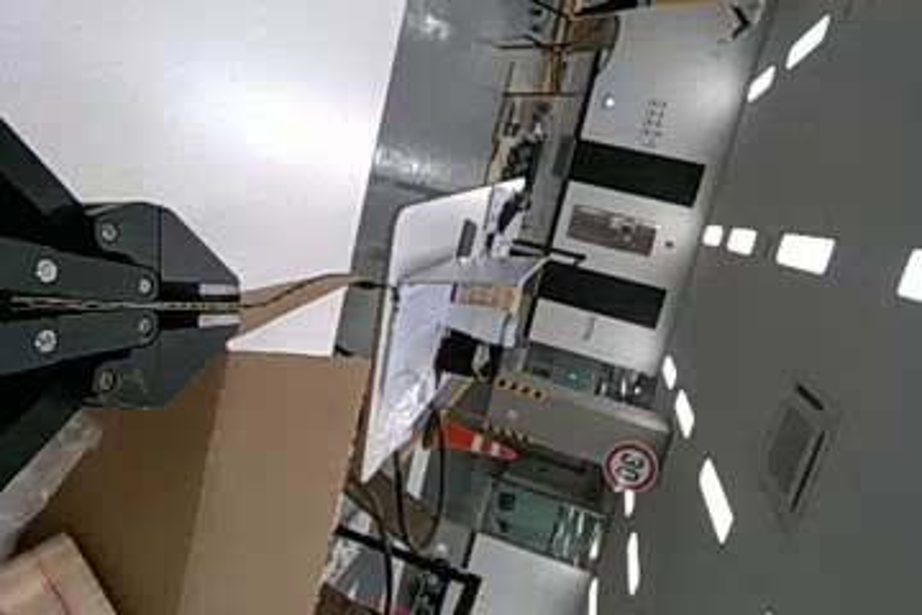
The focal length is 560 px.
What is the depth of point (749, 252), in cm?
669.6
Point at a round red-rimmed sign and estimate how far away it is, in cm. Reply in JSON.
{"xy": [631, 467], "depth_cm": 481.6}
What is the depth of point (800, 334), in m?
4.403
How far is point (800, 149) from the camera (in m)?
5.835
